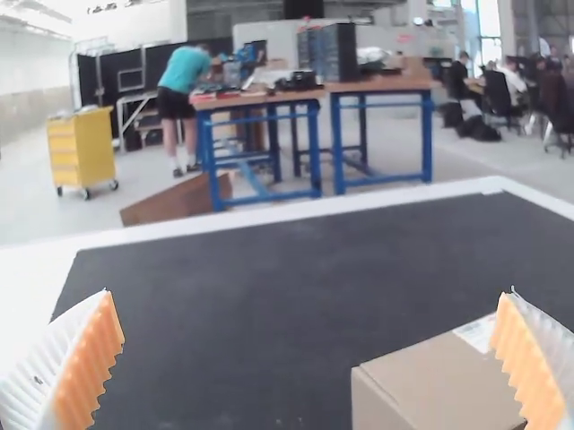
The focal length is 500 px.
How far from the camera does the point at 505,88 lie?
6086 millimetres

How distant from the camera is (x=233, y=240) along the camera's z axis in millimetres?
906

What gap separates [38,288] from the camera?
0.736 m

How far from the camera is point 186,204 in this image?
10.113ft

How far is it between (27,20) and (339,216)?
24.514 ft

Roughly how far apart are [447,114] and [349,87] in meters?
4.563

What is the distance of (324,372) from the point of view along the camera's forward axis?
1.652 ft

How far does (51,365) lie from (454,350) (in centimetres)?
33.6

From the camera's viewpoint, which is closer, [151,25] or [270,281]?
[270,281]

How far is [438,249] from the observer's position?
0.809 metres

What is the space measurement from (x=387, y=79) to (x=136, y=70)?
4.946 meters

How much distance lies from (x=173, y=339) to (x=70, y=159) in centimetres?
460.5

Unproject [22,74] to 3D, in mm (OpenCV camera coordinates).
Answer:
(-4559, -2379, 6235)

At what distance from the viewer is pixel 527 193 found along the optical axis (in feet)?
3.588

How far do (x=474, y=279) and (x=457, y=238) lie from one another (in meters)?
0.166

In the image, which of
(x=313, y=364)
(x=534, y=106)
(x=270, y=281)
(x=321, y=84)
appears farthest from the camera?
(x=534, y=106)

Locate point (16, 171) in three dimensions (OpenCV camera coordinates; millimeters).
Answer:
(-4565, -821, 6389)

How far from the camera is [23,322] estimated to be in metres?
0.617

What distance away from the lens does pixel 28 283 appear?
2.471ft

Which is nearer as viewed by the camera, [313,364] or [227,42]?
[313,364]

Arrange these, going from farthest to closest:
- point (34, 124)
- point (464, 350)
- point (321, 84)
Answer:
point (34, 124) > point (321, 84) > point (464, 350)

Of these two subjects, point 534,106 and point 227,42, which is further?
point 227,42

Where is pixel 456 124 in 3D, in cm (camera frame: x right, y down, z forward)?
(215.0, -145.9, 682.0)
